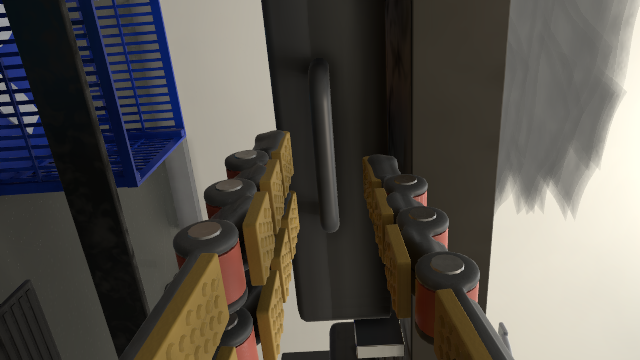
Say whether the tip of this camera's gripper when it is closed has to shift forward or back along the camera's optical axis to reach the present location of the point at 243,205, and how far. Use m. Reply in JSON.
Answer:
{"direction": "back", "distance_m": 0.051}

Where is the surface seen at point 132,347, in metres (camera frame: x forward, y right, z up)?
(0.072, -0.030, -0.027)

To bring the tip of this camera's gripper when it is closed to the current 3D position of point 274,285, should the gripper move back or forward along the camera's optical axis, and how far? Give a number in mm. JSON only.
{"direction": "back", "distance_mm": 40}

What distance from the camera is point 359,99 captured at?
0.234m

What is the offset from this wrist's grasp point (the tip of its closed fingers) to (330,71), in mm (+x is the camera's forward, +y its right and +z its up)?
(60, 2, 62)

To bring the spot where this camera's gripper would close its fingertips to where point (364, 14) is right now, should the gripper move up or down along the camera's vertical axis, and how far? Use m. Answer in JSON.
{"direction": "up", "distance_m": 0.087}

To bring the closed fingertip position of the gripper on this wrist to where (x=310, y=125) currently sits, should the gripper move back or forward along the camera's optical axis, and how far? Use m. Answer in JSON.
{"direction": "forward", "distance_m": 0.071}

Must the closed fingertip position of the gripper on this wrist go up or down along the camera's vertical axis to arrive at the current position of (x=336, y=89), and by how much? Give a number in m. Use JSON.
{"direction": "up", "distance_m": 0.054}

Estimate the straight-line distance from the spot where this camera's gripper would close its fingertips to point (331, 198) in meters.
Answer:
0.054

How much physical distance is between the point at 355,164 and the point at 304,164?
0.092 ft

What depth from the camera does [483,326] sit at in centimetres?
8.9

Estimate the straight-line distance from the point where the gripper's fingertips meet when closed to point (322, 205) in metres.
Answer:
0.056

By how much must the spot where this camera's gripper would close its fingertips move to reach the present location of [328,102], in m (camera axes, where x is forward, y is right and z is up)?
(0.037, 0.000, 0.043)

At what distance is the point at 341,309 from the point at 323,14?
0.176 meters

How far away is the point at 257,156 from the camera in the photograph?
150 mm

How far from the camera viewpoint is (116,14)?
41.38 inches

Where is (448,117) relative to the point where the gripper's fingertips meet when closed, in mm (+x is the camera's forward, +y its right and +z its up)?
(30, 53, 35)

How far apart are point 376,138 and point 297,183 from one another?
5.0 centimetres

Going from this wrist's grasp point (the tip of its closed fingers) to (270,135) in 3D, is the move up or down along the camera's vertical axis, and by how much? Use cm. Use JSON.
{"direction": "up", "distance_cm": 2.4}

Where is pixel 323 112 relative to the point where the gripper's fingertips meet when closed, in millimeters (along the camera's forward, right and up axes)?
(37, -2, 38)
